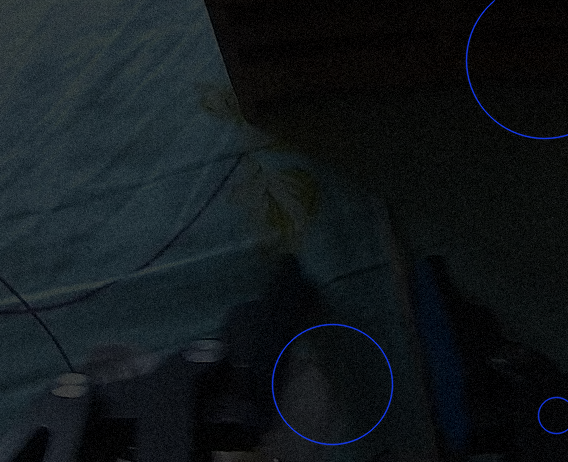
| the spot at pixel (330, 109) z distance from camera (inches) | 6 |
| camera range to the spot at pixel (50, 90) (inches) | 7 |
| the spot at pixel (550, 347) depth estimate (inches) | 4 |
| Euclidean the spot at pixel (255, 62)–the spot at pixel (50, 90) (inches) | 4 |
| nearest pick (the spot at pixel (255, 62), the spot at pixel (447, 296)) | spot at pixel (447, 296) |
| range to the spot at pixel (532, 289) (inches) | 5 |
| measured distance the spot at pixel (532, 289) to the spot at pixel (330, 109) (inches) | 3 |
